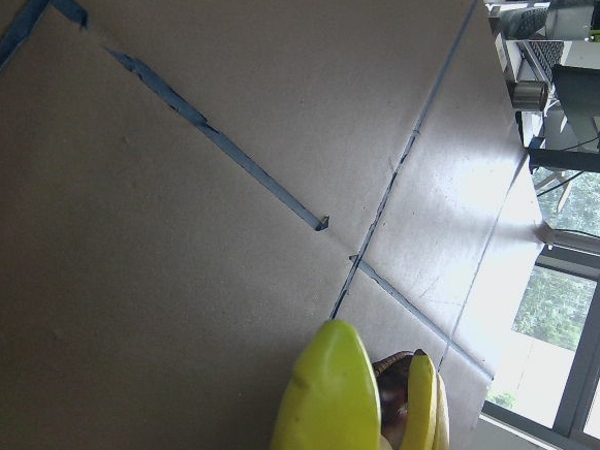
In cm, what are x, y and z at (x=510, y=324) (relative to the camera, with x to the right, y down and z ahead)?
(50.9, 24.1, 116.7)

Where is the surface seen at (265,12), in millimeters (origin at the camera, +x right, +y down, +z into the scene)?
(-25, -159, 357)

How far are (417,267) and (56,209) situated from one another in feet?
1.66

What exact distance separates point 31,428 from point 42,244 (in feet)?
0.38

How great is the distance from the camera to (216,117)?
1.127ft

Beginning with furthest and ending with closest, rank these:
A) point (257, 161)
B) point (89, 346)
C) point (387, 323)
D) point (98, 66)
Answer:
point (387, 323) → point (257, 161) → point (89, 346) → point (98, 66)

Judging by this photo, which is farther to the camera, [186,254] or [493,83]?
[493,83]

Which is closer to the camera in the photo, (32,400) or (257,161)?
(32,400)

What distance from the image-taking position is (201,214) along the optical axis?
353mm

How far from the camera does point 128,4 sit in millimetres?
276

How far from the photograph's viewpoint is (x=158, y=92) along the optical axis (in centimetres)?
30.4

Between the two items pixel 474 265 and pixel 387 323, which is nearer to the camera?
pixel 387 323

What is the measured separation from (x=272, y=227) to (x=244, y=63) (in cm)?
13.8

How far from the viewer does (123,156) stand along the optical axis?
29.5cm

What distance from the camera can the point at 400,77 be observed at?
0.53 m

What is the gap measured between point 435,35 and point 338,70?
0.634 ft

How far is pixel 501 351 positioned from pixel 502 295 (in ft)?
0.60

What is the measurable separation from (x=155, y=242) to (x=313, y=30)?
219 millimetres

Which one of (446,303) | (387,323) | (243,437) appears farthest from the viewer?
(446,303)

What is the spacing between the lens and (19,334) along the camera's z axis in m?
0.27

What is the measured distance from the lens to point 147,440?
36.1cm

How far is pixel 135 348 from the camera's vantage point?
33.4 centimetres

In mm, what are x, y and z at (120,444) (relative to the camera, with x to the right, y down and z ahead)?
(-128, 157, 343)
